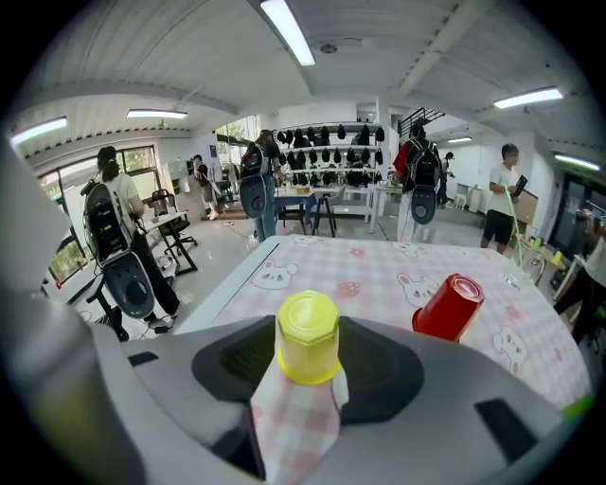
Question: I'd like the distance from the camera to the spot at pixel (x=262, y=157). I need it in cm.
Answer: Estimated at 129.8 centimeters.

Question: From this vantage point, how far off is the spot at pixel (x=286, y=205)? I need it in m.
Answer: Somewhere near 1.944 meters.

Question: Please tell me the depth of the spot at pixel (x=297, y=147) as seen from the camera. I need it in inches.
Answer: About 96.6 inches from the camera.

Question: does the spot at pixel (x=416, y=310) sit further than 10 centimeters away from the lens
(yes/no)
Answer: yes

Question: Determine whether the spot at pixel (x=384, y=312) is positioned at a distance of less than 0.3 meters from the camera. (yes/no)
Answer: yes

